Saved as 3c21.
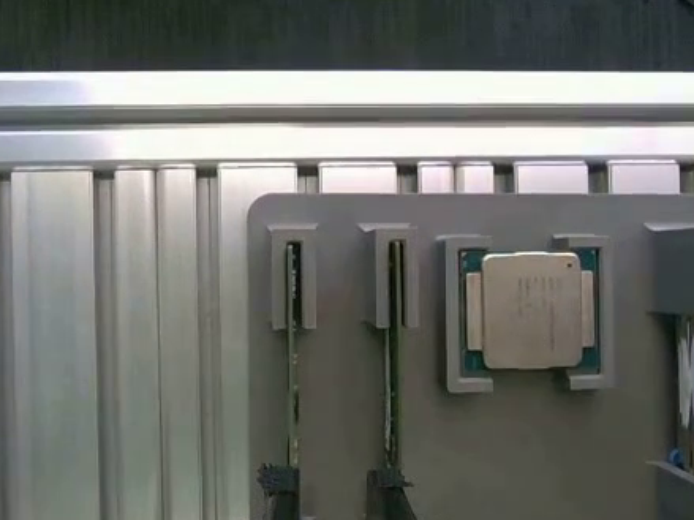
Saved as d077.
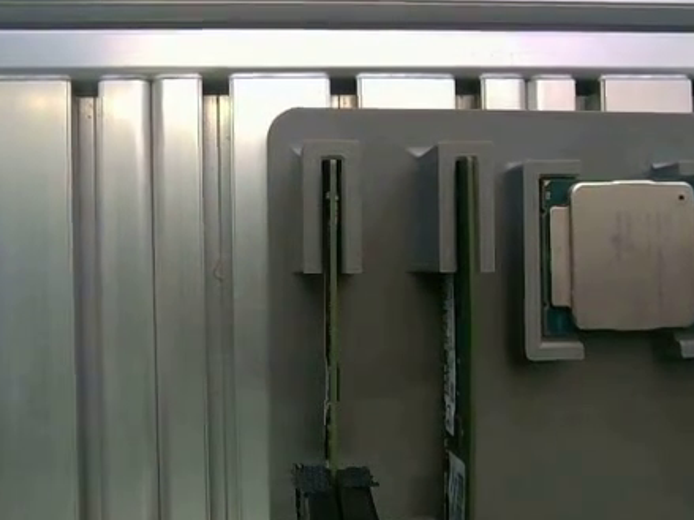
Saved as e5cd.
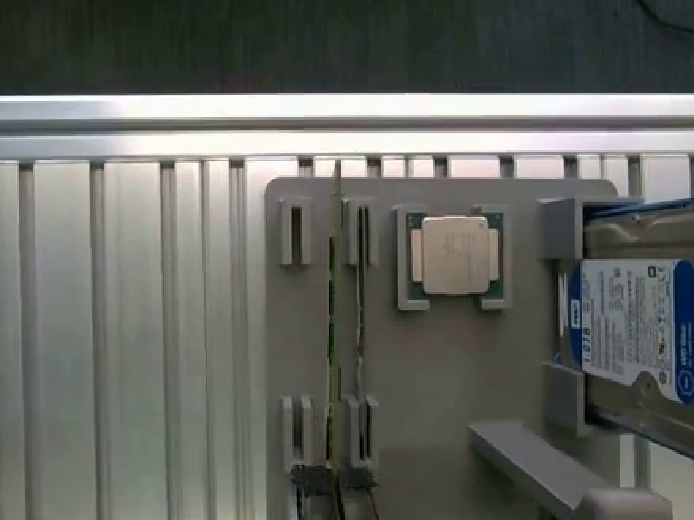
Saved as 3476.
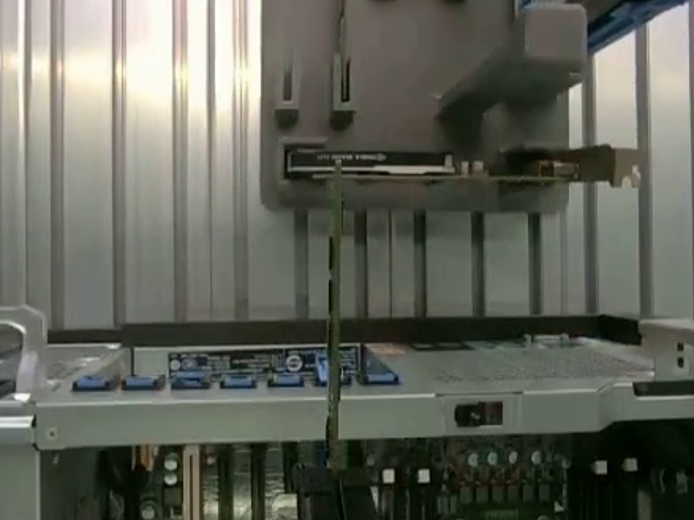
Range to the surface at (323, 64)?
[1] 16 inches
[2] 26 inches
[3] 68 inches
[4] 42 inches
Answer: [1] 16 inches
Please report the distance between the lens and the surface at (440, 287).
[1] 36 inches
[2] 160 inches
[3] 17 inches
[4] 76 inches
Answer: [3] 17 inches
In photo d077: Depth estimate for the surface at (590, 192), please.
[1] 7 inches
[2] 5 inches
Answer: [1] 7 inches
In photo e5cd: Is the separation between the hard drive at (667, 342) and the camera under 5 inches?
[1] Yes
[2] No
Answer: [2] No
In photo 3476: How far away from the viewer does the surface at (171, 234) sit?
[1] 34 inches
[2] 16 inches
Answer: [2] 16 inches
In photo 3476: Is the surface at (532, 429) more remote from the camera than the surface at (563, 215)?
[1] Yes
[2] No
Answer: [2] No
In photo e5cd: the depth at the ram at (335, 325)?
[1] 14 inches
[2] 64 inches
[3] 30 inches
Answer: [1] 14 inches
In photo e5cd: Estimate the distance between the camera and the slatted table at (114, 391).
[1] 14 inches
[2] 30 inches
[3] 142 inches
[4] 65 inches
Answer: [1] 14 inches
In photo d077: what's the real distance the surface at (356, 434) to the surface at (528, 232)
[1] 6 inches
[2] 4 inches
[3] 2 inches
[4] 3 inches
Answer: [4] 3 inches
